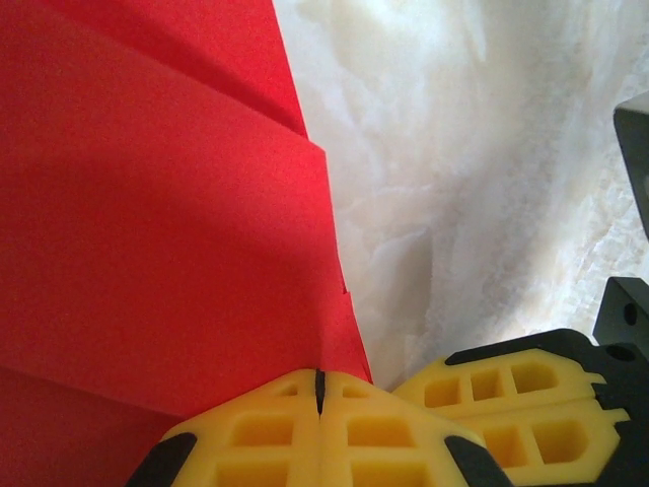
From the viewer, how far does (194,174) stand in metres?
0.061

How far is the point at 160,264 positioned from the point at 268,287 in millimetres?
22

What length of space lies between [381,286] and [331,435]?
0.049 metres

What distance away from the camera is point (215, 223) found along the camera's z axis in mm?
66

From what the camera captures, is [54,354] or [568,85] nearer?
[54,354]

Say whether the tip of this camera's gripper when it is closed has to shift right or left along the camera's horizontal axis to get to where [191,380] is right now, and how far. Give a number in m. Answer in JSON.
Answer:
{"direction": "left", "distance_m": 0.023}

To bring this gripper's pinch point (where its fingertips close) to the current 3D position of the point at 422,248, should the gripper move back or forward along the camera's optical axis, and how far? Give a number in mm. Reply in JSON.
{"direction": "forward", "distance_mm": 20}

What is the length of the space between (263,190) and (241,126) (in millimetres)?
11

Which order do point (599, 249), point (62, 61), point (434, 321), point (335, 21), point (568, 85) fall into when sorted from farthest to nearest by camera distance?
point (599, 249) > point (568, 85) > point (434, 321) > point (335, 21) > point (62, 61)

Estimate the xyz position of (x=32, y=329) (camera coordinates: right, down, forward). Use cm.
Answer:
(-3.8, 1.1, 5.2)

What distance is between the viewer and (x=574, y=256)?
8.24 inches

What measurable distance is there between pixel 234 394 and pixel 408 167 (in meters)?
0.066

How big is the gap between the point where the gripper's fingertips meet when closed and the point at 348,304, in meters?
0.022

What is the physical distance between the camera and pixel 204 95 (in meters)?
0.060

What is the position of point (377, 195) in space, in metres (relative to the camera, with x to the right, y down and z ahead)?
(0.014, -0.012, 0.096)

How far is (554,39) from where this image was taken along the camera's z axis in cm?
13.3

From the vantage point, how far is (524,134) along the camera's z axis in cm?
13.7

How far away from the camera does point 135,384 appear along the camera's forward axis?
63 mm

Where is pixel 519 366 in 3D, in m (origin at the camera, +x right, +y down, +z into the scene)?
(0.056, 0.033, 0.110)

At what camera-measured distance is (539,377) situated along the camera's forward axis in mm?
108

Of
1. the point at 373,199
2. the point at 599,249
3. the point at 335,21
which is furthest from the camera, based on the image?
the point at 599,249

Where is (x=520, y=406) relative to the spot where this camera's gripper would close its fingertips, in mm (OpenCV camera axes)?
(49, 5, 4)

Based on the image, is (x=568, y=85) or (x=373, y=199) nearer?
(x=373, y=199)

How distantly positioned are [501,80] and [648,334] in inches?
3.26

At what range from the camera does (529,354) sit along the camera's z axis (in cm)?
11.1

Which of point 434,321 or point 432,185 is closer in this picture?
point 432,185
